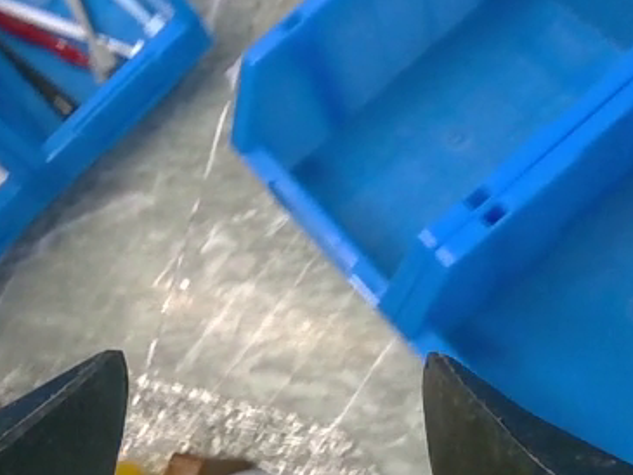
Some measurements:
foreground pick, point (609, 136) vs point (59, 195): Point (609, 136)
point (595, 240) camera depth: 40 cm
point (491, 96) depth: 45 cm
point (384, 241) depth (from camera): 44 cm
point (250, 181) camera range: 48 cm
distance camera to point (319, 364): 42 cm
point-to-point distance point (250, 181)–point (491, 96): 17 cm
